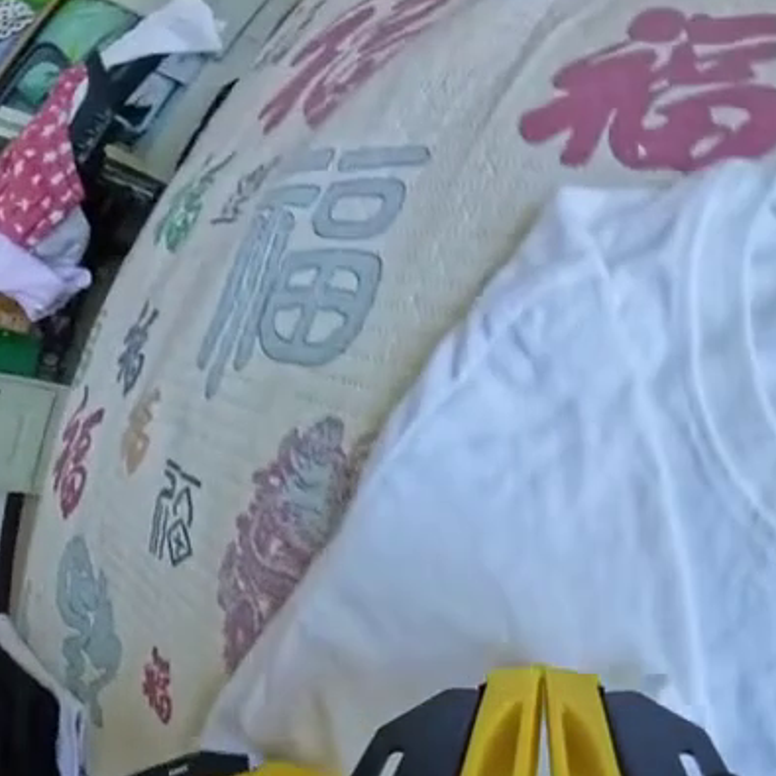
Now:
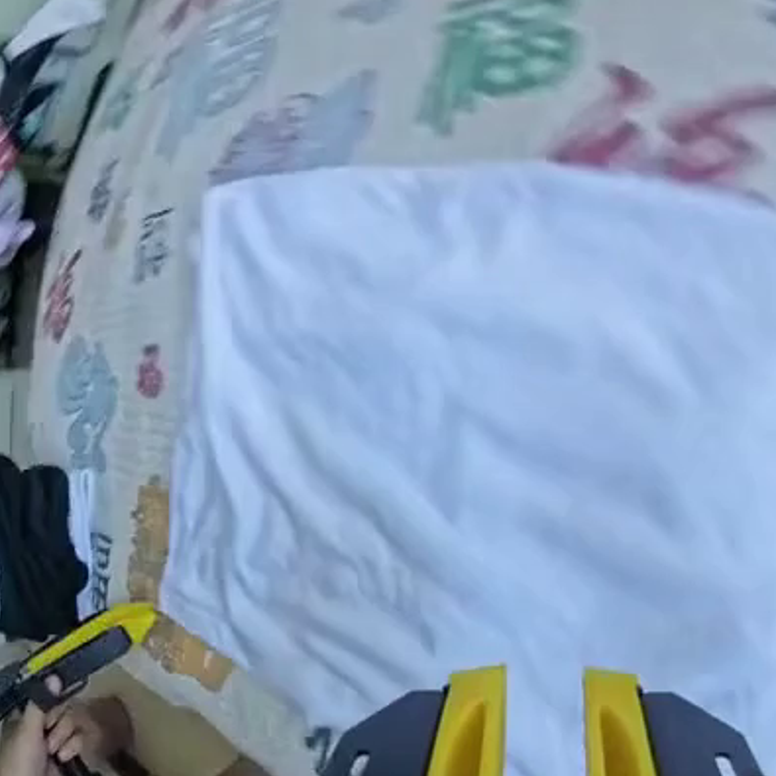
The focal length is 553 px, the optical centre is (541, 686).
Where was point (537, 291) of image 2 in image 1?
out of view
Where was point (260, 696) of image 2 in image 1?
out of view
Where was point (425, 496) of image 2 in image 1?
out of view
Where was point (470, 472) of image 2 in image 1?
out of view
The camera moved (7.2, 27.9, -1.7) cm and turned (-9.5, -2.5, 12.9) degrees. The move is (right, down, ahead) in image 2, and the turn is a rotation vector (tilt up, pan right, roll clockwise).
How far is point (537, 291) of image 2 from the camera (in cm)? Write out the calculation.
Match in image 1: out of view, so can't triangulate
Depth by eye: about 20.7 cm
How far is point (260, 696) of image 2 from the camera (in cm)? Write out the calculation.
Match in image 1: out of view, so can't triangulate
Depth by eye: about 38.6 cm
